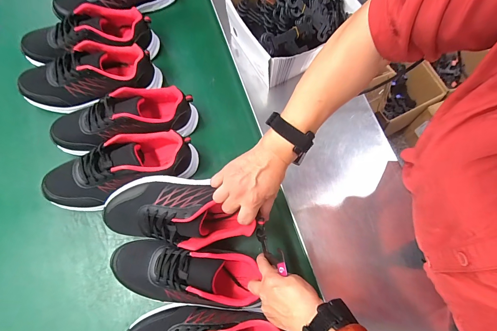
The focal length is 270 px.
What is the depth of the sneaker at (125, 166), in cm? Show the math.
Edges: (42, 194), (190, 141)
Physical size across the line of sight ~ 28.6 cm
Size in pixels = sqrt((190 - 42)**2 + (194 - 141)**2) = 157 px
Distance from the camera = focal length * physical size / size in pixels = 270 * 28.6 / 157 = 49.2 cm
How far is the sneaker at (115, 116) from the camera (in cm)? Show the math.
Edges: (50, 133), (195, 106)
Physical size across the line of sight ~ 28.7 cm
Size in pixels = sqrt((195 - 50)**2 + (133 - 106)**2) = 147 px
Distance from the camera = focal length * physical size / size in pixels = 270 * 28.7 / 147 = 52.7 cm
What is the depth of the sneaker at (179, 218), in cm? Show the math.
Edges: (103, 205), (256, 222)
Physical size across the line of sight ~ 25.0 cm
Size in pixels = sqrt((256 - 103)**2 + (222 - 205)**2) = 154 px
Distance from the camera = focal length * physical size / size in pixels = 270 * 25.0 / 154 = 43.8 cm
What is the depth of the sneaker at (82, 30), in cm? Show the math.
Edges: (20, 44), (158, 37)
Physical size across the line of sight ~ 29.3 cm
Size in pixels = sqrt((158 - 20)**2 + (44 - 37)**2) = 138 px
Distance from the camera = focal length * physical size / size in pixels = 270 * 29.3 / 138 = 57.3 cm
